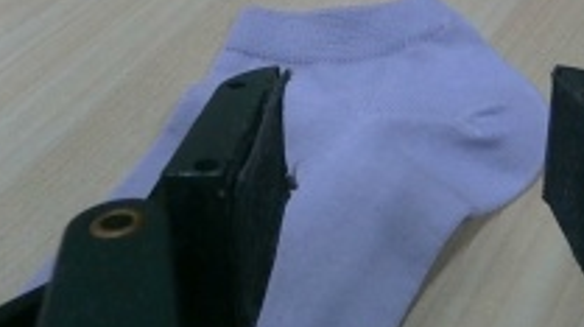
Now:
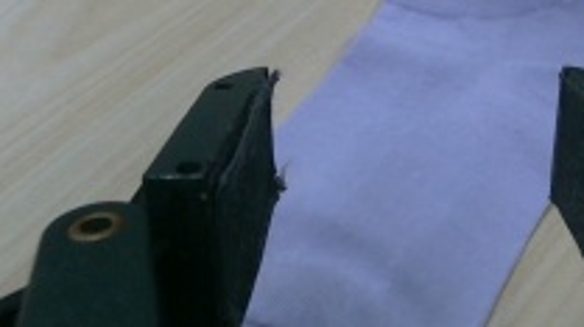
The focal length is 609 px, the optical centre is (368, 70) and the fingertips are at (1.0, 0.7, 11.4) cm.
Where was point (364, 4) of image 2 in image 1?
[202, 52]
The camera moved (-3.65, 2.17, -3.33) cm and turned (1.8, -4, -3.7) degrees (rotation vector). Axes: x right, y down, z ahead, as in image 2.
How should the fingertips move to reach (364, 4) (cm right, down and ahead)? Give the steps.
Same point in image 1: (202, 52)
Lens distortion: small
With the camera's turn undone = (202, 52) rotated by (-1.8, 4, 3.7) degrees = (248, 62)
Shift in x = 248 - 364 = -116 px
Pixels from centre = 248 - 368 = -120 px
Depth = (focal length * move right - pixels from centre * move ahead) / shift = (609 * (-3.65) - (-120) * (-3.33)) / (-116) = (-2222.85 - 399.6) / (-116) = -2622.45 / (-116) = 22.6 cm
Right of the camera = (x - centre x) * depth / focal length = (364 - 368) * 22.6 / 609 = -0.1 cm
Down from the camera = (y - centre y) * depth / focal length = (4 - 70) * 22.6 / 609 = -2.4 cm
From the fingertips = (right, down, depth) - fingertips = (-0.1, -2.4, 22.6) - (1.0, 0.7, 11.4) = (-1.1, -3.1, 11.2) cm
Would the fingertips close on that exact spot? no
